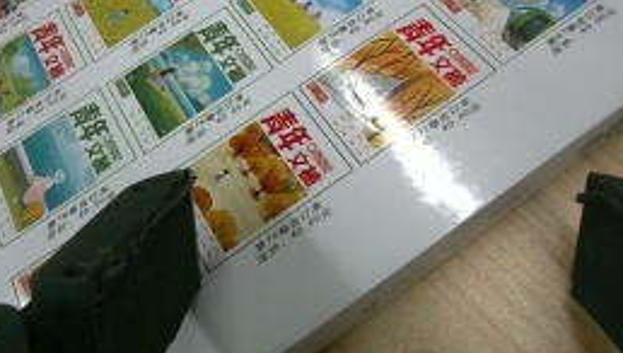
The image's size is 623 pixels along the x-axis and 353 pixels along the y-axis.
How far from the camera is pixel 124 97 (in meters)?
0.13

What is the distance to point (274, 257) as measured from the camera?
0.10 m

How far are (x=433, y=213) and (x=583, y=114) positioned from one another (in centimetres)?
3.6

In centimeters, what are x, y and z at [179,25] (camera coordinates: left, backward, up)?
(3.3, -13.4, 3.8)

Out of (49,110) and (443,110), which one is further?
(49,110)

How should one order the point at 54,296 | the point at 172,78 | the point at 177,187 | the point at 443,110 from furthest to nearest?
1. the point at 172,78
2. the point at 443,110
3. the point at 177,187
4. the point at 54,296

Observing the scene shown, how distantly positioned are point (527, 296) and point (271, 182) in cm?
5.7

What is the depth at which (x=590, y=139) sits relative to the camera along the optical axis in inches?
4.04

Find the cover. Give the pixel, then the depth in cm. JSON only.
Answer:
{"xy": [254, 37], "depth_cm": 12.6}

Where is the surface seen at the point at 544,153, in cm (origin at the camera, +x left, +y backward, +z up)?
(-4.5, -9.8, 0.4)

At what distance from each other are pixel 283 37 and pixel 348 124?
0.03 meters

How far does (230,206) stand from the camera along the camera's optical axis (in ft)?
0.36

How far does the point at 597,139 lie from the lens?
0.10m

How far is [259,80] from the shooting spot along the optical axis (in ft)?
0.40

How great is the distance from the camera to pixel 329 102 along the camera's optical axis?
11.4 cm

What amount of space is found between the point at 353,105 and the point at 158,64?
0.169 feet

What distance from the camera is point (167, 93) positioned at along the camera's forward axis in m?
0.13
